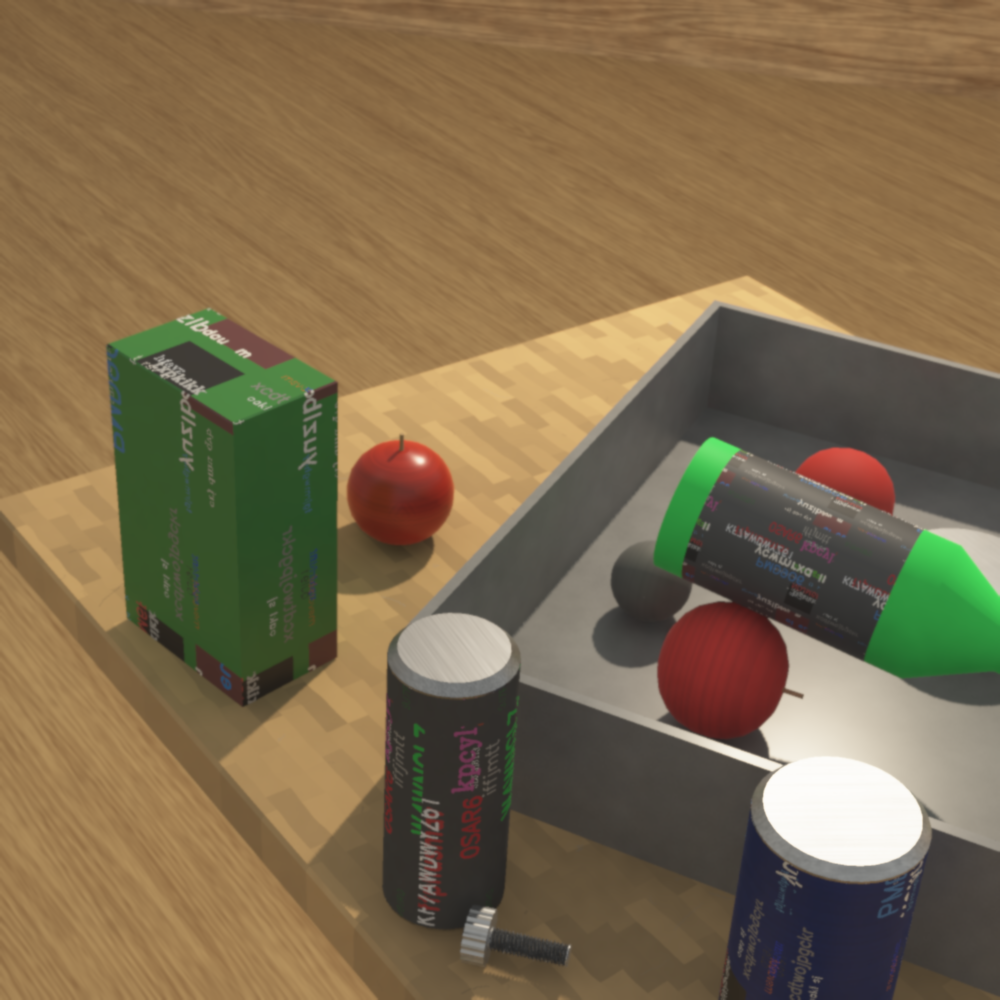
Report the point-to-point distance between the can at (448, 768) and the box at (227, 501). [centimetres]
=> 18.4 centimeters
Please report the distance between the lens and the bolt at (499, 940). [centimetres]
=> 74.5 centimeters
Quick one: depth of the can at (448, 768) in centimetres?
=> 71.4 centimeters
